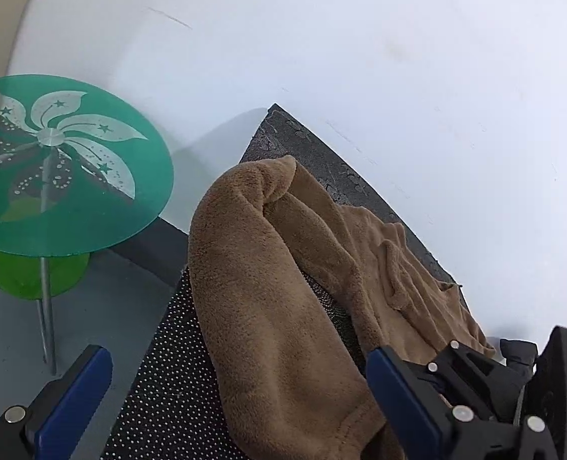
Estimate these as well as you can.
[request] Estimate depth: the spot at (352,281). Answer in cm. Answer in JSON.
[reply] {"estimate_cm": 29.1}
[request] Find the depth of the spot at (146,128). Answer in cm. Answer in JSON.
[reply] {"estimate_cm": 56.3}
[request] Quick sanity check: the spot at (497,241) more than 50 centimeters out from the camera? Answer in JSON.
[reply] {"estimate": true}
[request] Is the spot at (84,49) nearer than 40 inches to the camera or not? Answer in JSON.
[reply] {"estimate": true}
